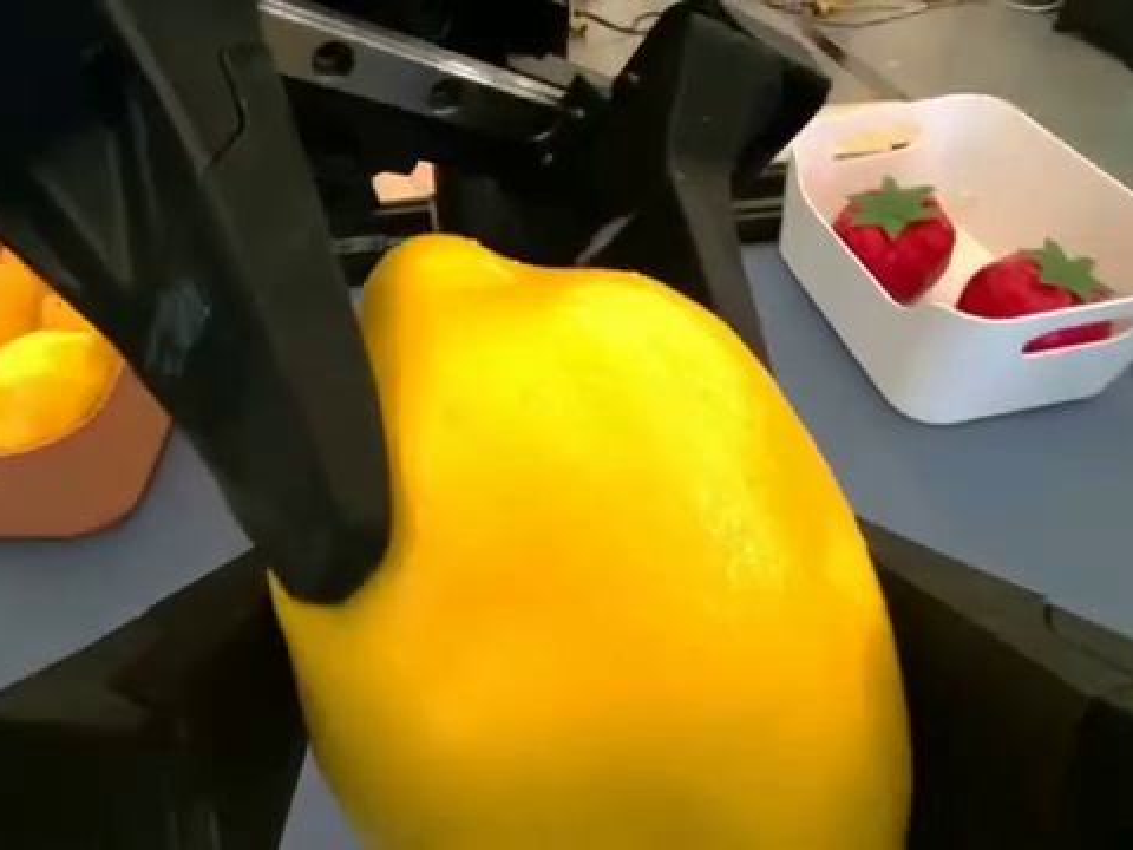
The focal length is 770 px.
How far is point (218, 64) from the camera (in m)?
0.079
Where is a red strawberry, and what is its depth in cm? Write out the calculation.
Position in the image: (893, 225)
Edges: (867, 192), (940, 275)
Apparent size = √((940 - 867)² + (275 - 192)²) = 111 px
Real size ≈ 6.1 cm
Distance from the camera = focal length × real size / apparent size = 770 × 6.1 / 111 = 42.3 cm
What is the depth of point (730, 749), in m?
0.064
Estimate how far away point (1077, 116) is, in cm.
221.3
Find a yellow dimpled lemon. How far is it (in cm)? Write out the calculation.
Position in the image: (43, 381)
Edges: (13, 340), (61, 435)
Apparent size = √((61 - 13)² + (435 - 340)²) = 106 px
Real size ≈ 4.6 cm
Distance from the camera = focal length × real size / apparent size = 770 × 4.6 / 106 = 33.4 cm
